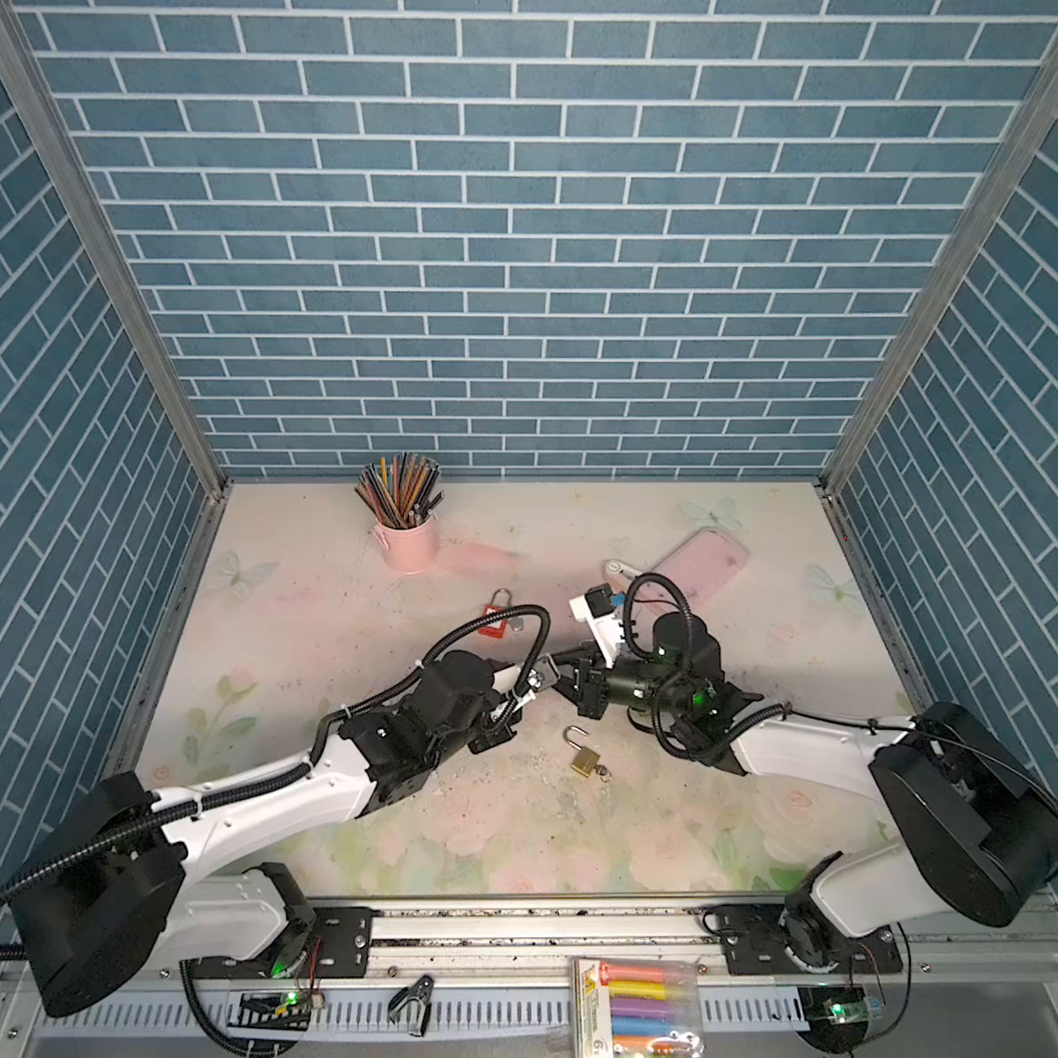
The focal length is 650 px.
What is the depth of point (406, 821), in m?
0.844
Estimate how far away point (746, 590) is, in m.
1.088
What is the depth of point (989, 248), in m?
0.893
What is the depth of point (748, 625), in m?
1.042
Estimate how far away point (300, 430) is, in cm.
118.6
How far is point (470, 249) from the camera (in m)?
0.927
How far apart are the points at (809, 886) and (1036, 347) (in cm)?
70.5
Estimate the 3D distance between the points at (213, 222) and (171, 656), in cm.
64.0
